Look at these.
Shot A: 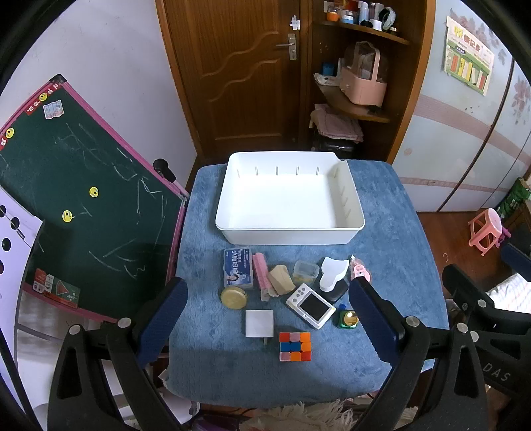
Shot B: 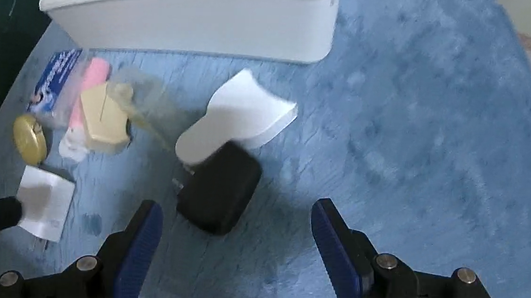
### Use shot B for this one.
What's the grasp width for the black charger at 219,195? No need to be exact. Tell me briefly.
In reality, the black charger at 219,195 is 41 millimetres wide.

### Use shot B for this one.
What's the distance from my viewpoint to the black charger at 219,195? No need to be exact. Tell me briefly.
The black charger at 219,195 has a depth from the camera of 169 millimetres.

